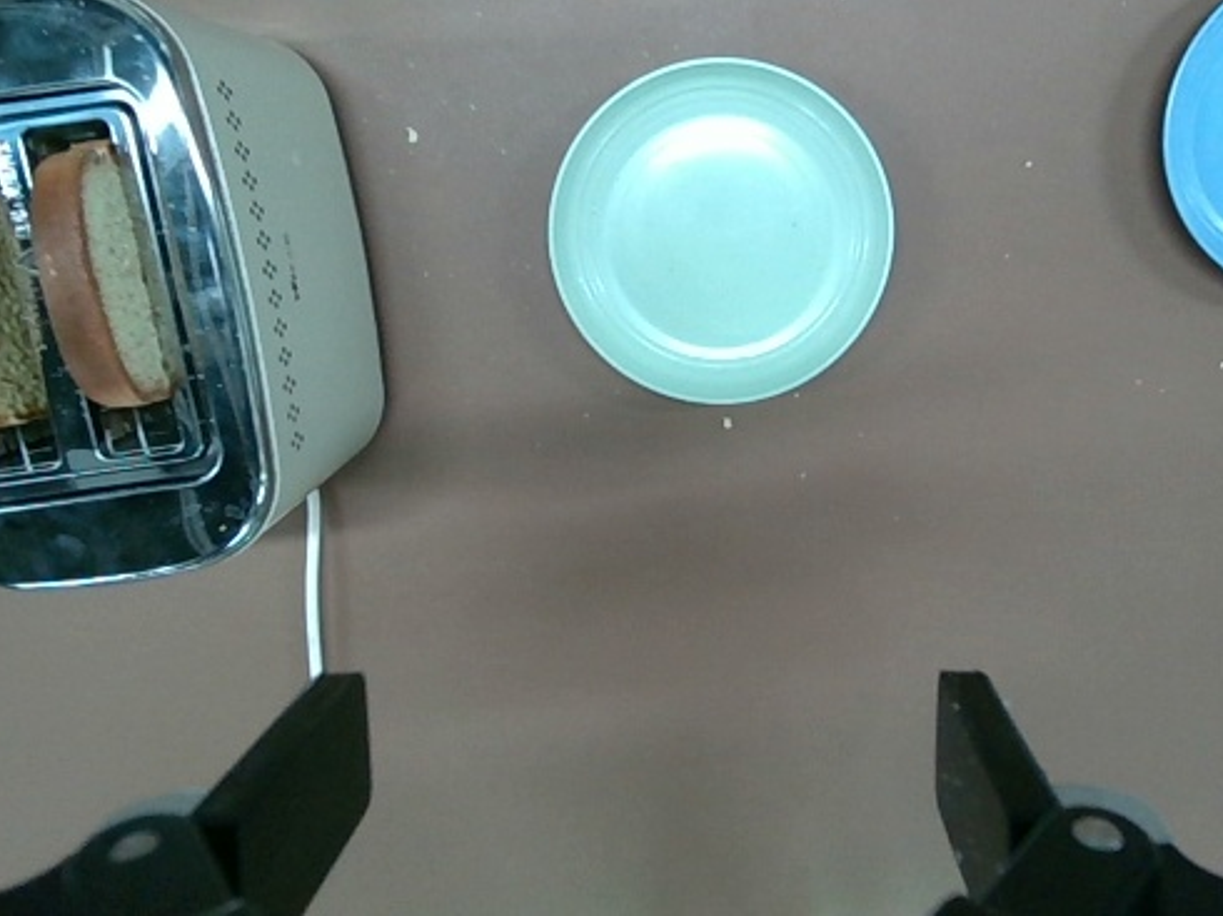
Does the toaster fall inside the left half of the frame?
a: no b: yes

b

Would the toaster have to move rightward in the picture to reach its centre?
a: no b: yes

b

